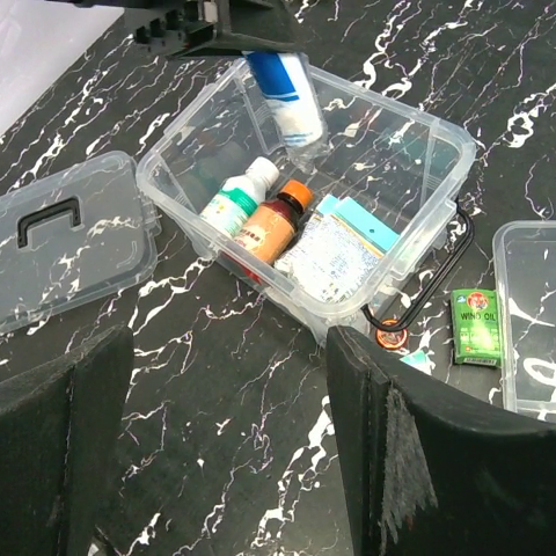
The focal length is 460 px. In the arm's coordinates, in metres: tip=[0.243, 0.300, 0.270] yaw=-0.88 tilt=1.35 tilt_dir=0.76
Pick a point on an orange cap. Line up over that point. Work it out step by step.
Orange cap: pixel (294, 188)
Where the gripper would land: (324, 436)
Gap right in the image: about -0.005 m
Gap up in the image: about 0.215 m
Image right, in the arm's axes = (cos(yaw), sin(yaw)) = (cos(-0.88), sin(-0.88)) = (0.637, -0.771)
Image up, in the arm's axes = (-sin(yaw), cos(yaw)) = (0.771, 0.637)
Move = gap right * image right + gap up * image up = -0.005 * (0.637, -0.771) + 0.215 * (0.771, 0.637) = (0.163, 0.141) m
Goal = tip + move = (0.243, 0.300) + (0.163, 0.141) = (0.406, 0.441) m
Distance to move = sqrt(0.163^2 + 0.141^2) = 0.216 m
Already lined up (within 0.02 m)? 0.216 >= 0.02, so no
